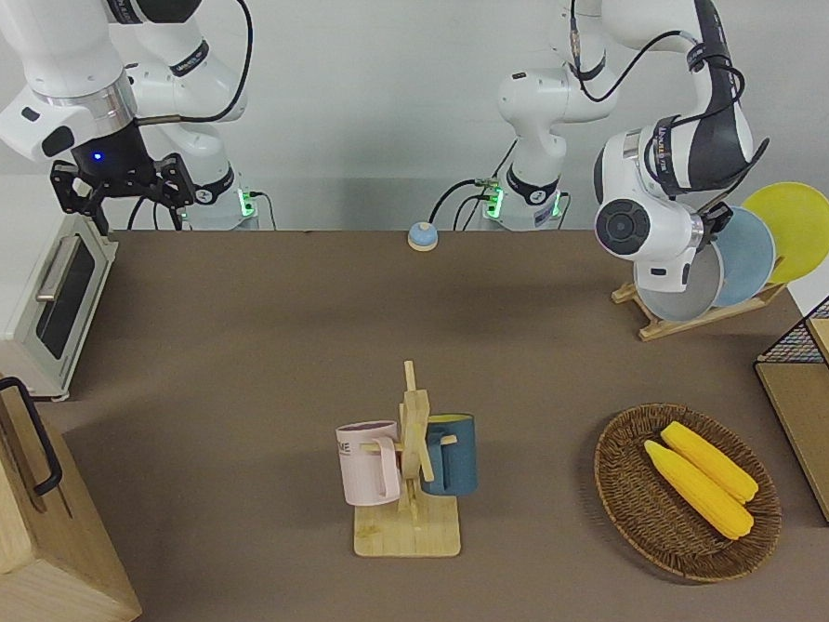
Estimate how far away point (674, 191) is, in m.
0.73
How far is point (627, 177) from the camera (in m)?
0.73
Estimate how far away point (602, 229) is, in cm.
74.5
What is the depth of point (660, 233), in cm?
71.8
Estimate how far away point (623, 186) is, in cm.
73.3
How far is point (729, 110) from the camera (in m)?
0.67
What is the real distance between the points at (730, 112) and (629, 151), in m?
0.11
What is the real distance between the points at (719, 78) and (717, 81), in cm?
0.4
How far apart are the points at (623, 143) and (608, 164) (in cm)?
3.1
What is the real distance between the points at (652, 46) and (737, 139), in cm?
20.4
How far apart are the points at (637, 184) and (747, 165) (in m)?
0.12
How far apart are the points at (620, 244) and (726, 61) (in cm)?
24.8
